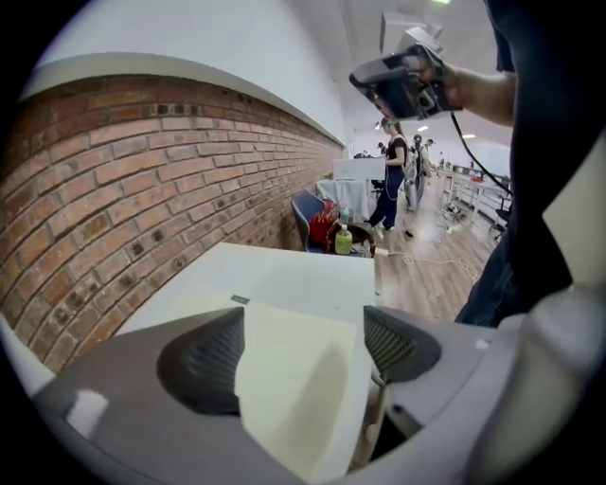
**Question:** Looking at this photo, is the spot at (257, 187) farther from the camera than the spot at (178, 242)? Answer yes or no.
**Answer:** Yes.

**Question:** How much distance separates the camera from the spot at (218, 209)?
**Answer:** 0.559 m.

**Question:** Tell me the distance between the camera and the spot at (226, 150).
**Answer:** 0.548 m.

**Question:** Which object lies further away from the lens, the spot at (383, 175) or the spot at (344, 215)?
**Answer:** The spot at (383, 175).

**Question:** Estimate how far from the lens the spot at (335, 299) is.
**Answer:** 0.279 m.

